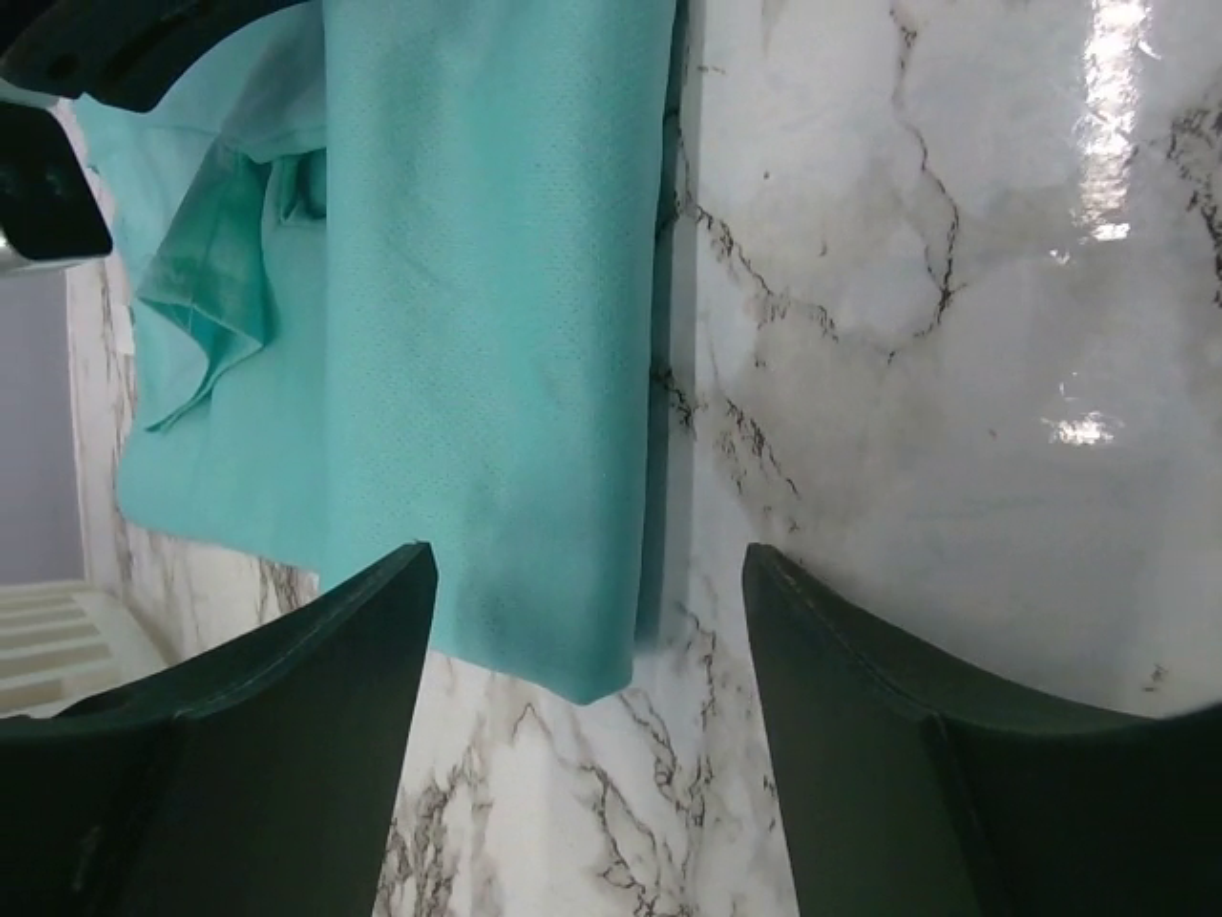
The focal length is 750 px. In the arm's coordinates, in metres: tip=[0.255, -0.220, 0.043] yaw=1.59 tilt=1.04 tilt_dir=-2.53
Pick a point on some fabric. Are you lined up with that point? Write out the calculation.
Fabric: at (392, 325)
Going straight down, the gripper lands at: (611, 556)
Error right in the picture ≈ -0.051 m
Error up in the picture ≈ 0.050 m
Picture right, in the arm's axes = (cos(yaw), sin(yaw)) = (cos(1.59), sin(1.59)) = (-0.019, 1.000)
Picture up, in the arm's axes = (-sin(yaw), cos(yaw)) = (-1.000, -0.019)
Move = error right * picture right + error up * picture up = -0.051 * (-0.019, 1.000) + 0.050 * (-1.000, -0.019) = (-0.049, -0.052) m
Goal = tip + move = (0.255, -0.220) + (-0.049, -0.052) = (0.206, -0.272) m
Distance to move = sqrt((-0.049)^2 + (-0.052)^2) = 0.071 m
Lined up (within 0.02 m)? 0.071 >= 0.02, so no
